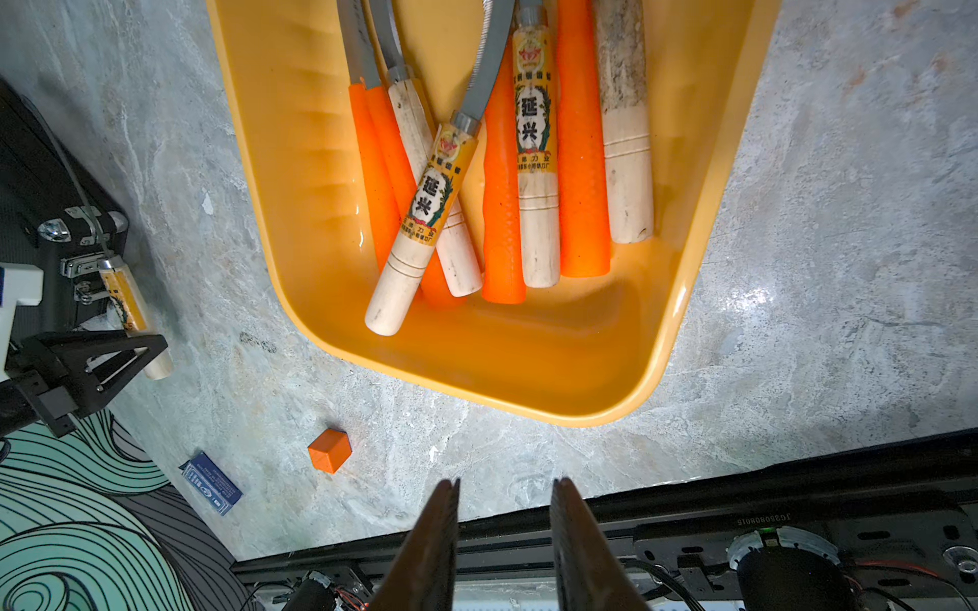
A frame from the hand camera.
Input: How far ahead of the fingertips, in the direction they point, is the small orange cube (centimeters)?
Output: 20.0
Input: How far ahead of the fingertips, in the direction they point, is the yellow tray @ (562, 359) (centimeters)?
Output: 12.0
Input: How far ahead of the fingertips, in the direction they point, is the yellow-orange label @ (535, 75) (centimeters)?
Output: 14.5
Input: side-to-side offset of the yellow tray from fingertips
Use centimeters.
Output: right by 4.0
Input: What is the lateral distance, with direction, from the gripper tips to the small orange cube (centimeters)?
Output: left by 18.2
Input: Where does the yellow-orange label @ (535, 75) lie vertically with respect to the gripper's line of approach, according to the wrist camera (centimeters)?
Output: up by 10.7
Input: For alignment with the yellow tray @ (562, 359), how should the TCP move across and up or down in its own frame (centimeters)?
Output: right by 4.0, then down by 4.2
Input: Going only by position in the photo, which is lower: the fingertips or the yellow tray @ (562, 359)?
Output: the fingertips
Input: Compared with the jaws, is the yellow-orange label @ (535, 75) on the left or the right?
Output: right
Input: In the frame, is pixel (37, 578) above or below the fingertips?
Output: below
